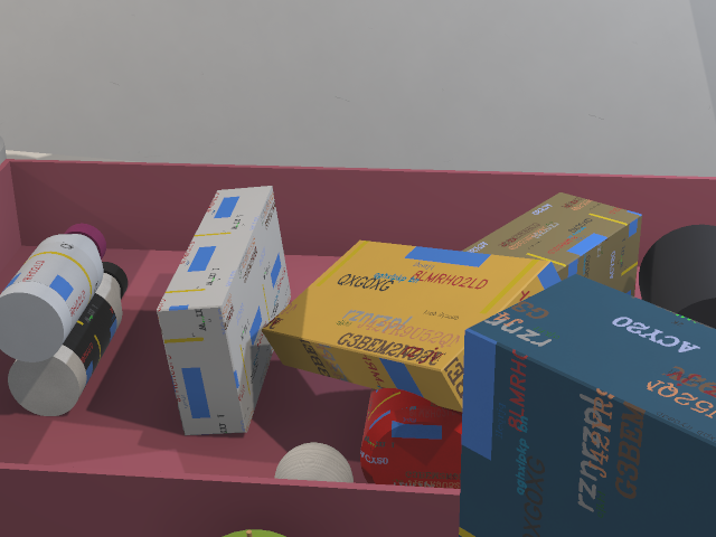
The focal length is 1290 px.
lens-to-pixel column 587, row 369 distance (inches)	16.8
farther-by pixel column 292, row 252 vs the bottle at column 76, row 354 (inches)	8.1
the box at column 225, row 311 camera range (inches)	29.2
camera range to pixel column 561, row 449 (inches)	17.2
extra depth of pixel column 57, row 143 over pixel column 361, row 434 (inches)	32.6
